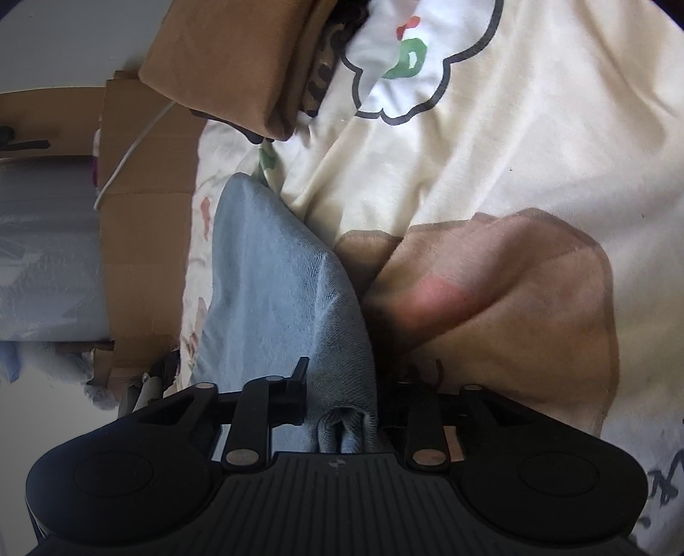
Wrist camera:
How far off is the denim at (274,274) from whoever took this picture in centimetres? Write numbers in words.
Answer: nineteen centimetres
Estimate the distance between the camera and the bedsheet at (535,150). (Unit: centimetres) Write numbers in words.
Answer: nine centimetres
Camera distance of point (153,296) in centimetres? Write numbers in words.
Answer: seventy-three centimetres
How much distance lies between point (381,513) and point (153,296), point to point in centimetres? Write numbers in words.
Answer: eighty-six centimetres
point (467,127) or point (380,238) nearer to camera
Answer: point (467,127)
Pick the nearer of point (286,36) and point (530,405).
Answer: point (530,405)
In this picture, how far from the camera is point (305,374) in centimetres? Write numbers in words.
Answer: eleven centimetres
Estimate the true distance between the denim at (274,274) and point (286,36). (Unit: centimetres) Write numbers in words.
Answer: fifteen centimetres
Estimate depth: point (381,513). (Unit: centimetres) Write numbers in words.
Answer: four centimetres
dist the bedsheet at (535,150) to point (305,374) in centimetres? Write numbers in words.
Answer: twelve centimetres
